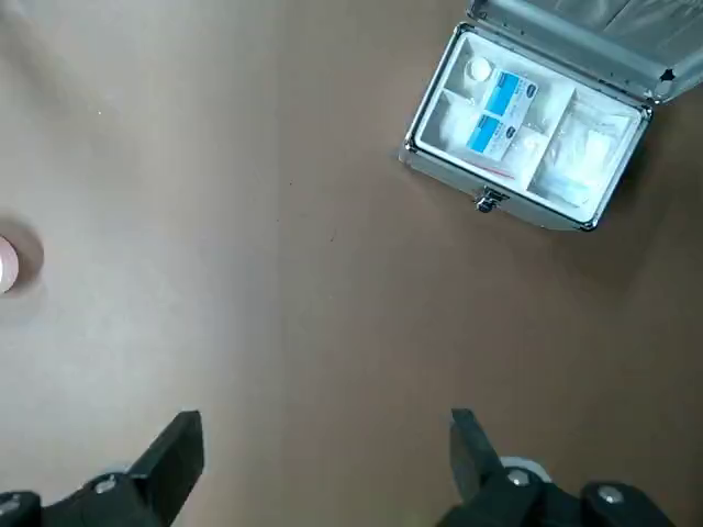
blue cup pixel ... Not in the image.
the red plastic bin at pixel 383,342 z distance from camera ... Not in this picture.
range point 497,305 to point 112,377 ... 0.600 m.
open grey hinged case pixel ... 527,137
